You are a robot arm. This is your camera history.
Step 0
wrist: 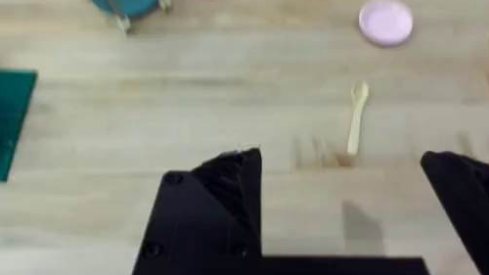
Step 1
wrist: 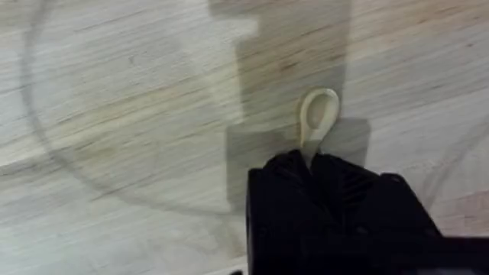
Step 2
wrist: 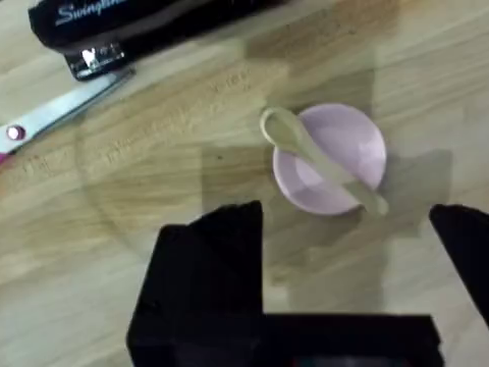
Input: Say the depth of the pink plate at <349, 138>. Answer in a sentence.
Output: Seen from the camera, the pink plate at <349, 138> lies at a depth of 258 millimeters.
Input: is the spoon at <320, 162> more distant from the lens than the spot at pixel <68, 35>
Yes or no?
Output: Yes.
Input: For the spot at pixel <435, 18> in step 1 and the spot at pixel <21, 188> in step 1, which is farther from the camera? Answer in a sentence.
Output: Comparing how far the spot at pixel <435, 18> in step 1 and the spot at pixel <21, 188> in step 1 are from the camera, the farther is the spot at pixel <21, 188> in step 1.
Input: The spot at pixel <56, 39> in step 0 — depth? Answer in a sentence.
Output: The spot at pixel <56, 39> in step 0 is at a depth of 535 millimeters.
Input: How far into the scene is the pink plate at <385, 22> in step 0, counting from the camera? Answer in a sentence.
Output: The range from the camera to the pink plate at <385, 22> in step 0 is 520 millimeters.
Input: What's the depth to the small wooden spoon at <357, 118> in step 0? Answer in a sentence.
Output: Seen from the camera, the small wooden spoon at <357, 118> in step 0 lies at a depth of 473 millimeters.
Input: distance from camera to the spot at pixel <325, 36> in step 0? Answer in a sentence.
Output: The picture puts the spot at pixel <325, 36> in step 0 at a depth of 522 millimeters.
